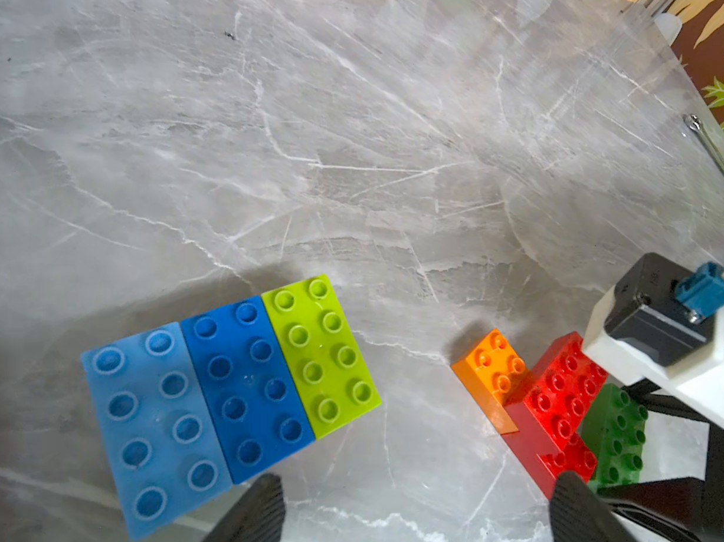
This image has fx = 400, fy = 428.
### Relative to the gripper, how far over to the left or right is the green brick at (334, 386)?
1.4 inches to the left

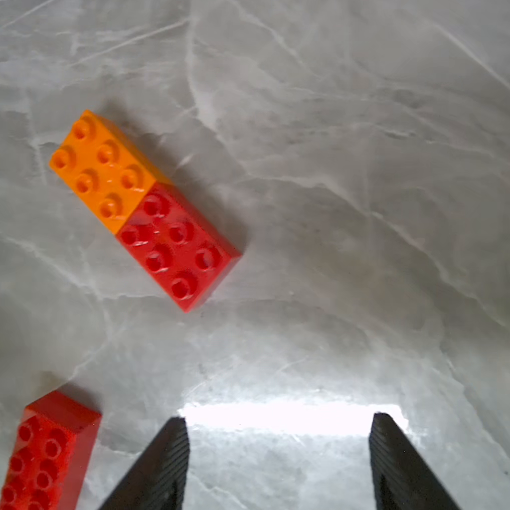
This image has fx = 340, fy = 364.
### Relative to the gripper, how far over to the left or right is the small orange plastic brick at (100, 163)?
3.1 inches to the left

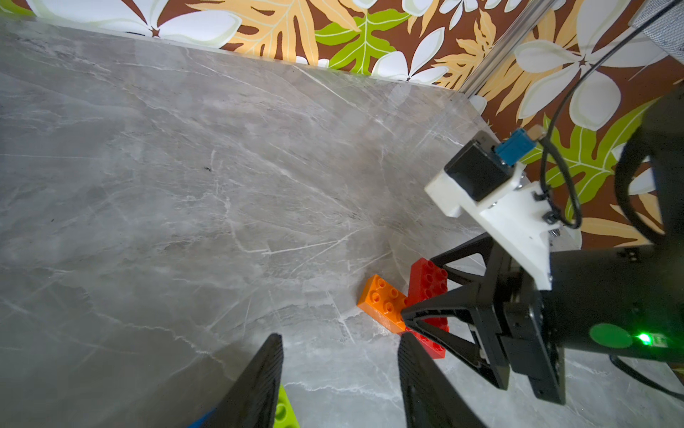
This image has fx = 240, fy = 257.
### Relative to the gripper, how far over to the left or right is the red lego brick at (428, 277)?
3.6 inches to the right

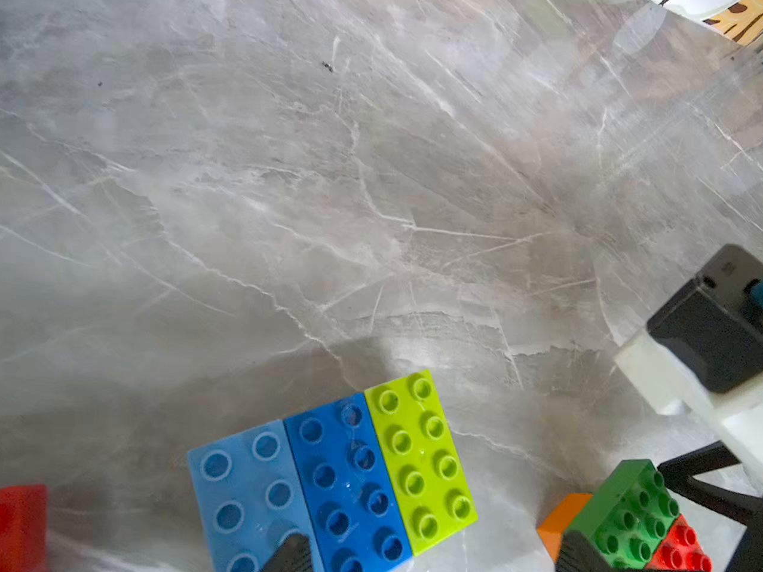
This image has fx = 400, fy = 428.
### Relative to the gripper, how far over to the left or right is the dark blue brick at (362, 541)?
1.0 inches to the left

